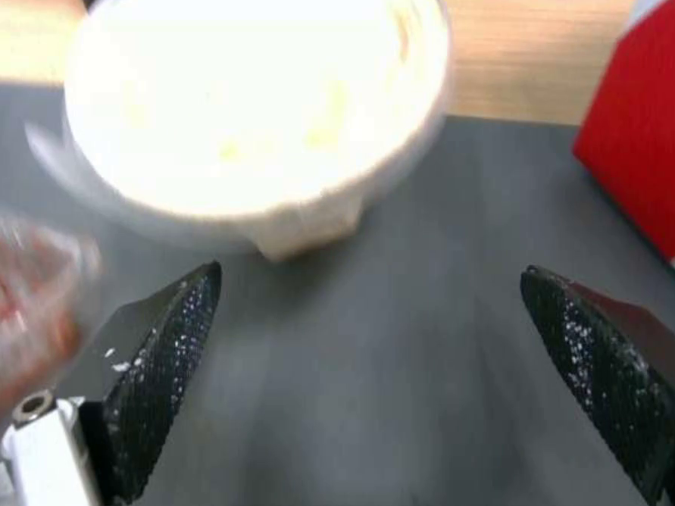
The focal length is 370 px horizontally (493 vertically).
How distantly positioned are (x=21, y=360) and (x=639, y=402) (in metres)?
0.208

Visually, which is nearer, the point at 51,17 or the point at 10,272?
the point at 10,272

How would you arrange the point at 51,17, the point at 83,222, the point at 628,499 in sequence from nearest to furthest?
the point at 628,499, the point at 83,222, the point at 51,17

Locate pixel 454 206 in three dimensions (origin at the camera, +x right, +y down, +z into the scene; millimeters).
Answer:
(62, -19, 196)

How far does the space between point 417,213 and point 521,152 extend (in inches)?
3.08

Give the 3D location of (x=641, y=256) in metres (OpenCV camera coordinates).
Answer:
(0.145, 0.001, 0.173)

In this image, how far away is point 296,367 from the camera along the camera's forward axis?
0.480 ft

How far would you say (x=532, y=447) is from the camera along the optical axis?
4.99 inches

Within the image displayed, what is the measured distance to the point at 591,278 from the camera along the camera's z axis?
167mm

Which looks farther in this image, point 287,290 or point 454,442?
point 287,290

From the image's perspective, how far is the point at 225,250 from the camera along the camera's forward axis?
0.597ft

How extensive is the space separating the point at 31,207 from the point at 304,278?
0.163 m

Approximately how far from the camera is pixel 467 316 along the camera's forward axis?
0.158 metres

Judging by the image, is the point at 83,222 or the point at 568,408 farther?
the point at 83,222

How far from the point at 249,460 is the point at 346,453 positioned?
3.4cm

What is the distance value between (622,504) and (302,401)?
109 millimetres

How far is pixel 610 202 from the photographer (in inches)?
7.64

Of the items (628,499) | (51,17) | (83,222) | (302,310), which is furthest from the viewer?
(51,17)

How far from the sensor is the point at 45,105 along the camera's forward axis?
0.879ft

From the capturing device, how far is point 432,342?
0.495 ft

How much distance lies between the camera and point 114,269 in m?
0.178

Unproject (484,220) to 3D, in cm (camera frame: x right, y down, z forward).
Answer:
(7.5, -1.2, 18.9)

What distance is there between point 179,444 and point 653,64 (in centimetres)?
21.7
